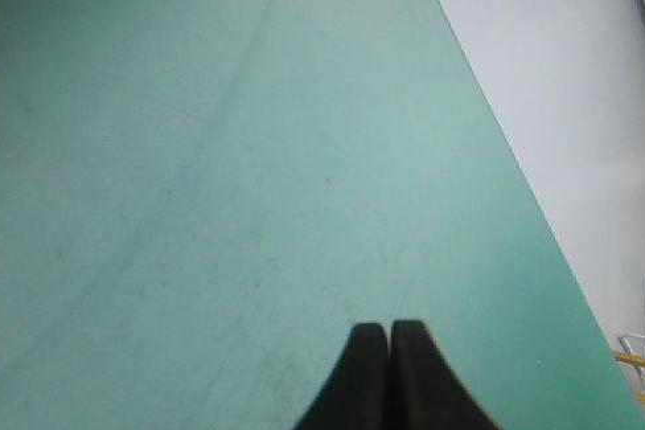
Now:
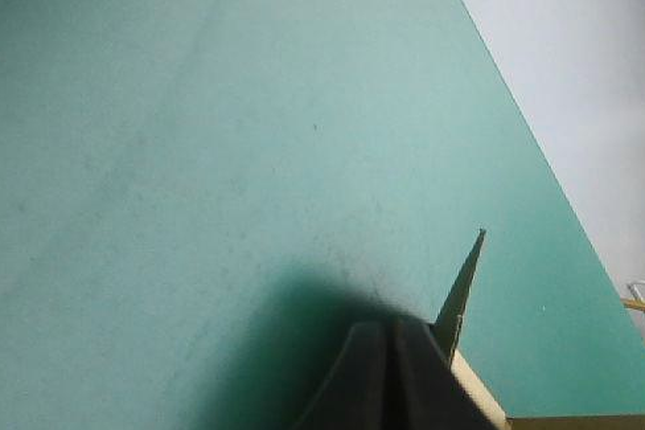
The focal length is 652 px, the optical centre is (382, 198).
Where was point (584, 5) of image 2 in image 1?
[580, 60]
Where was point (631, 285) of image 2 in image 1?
[621, 337]
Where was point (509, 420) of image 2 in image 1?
out of view
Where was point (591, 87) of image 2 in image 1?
[585, 140]
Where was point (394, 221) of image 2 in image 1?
[398, 272]
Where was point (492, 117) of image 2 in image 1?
[493, 172]
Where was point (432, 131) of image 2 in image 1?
[437, 185]
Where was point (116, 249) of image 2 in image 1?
[142, 295]
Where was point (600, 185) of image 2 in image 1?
[593, 236]
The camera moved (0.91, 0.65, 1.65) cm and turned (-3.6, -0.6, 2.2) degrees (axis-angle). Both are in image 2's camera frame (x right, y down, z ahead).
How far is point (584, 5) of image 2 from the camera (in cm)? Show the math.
In image 1: (580, 60)
Lens distortion: small
Without the rotation = (580, 60) rotated by (3.6, 0.6, -2.2) degrees = (584, 8)
Shift in y = 8 - 5 = 3 px, too small to triangulate
Depth ≈ 335.6 cm
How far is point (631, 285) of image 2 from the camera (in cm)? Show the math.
In image 1: (621, 337)
Lens distortion: small
Without the rotation = (621, 337) rotated by (3.6, 0.6, -2.2) degrees = (630, 286)
Shift in x = 630 - 631 = -1 px, too small to triangulate
Depth ≈ 313.9 cm
